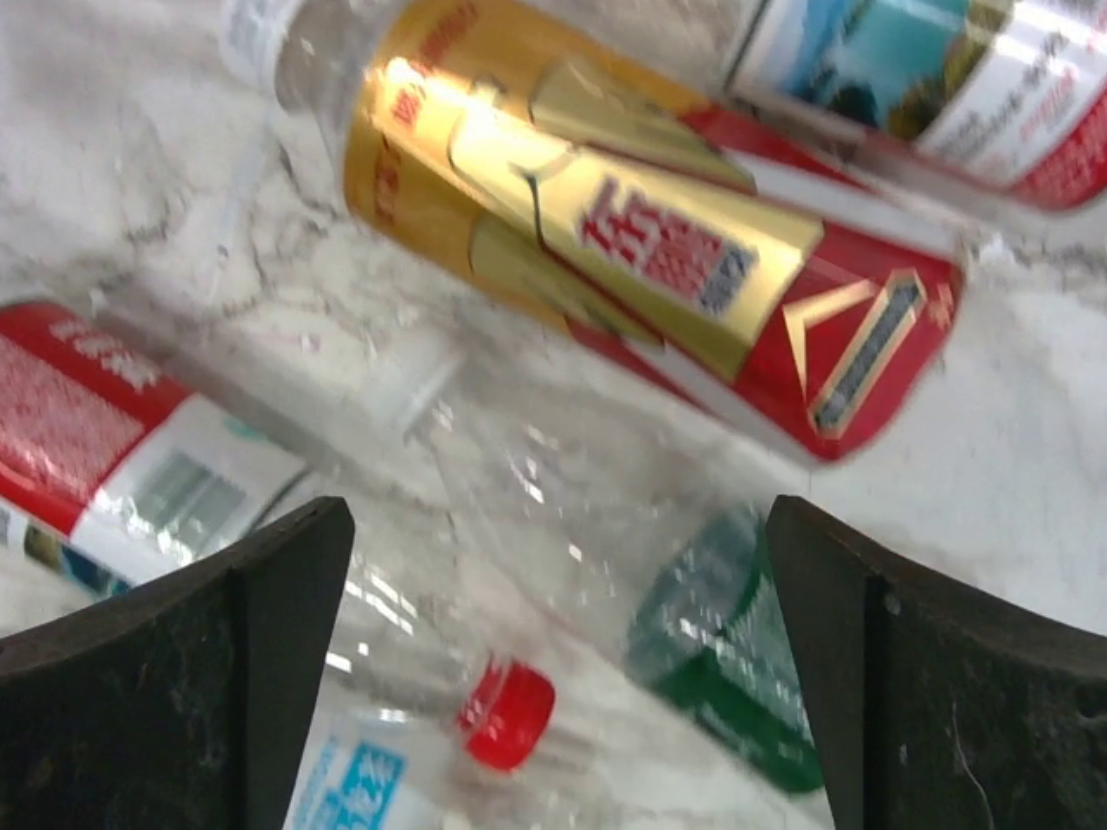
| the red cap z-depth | 22.1 centimetres. |
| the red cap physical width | 2.4 centimetres. |
